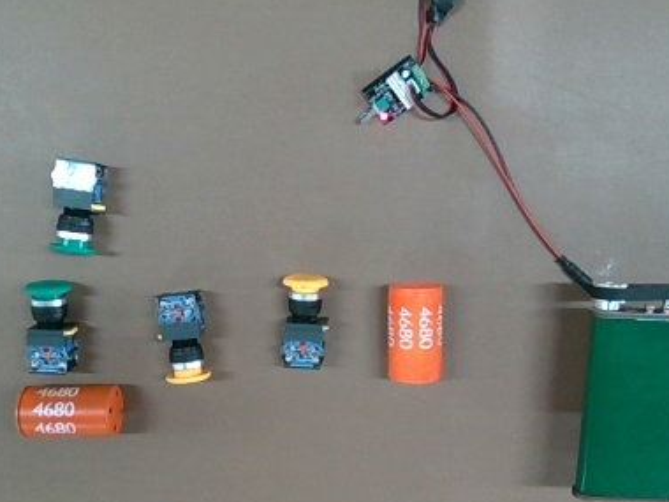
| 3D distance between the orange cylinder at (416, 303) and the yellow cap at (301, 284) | 0.096 meters |
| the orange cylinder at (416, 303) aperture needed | 0.045 meters |
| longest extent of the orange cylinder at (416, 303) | 0.084 meters |
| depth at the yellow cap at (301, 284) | 0.572 meters |
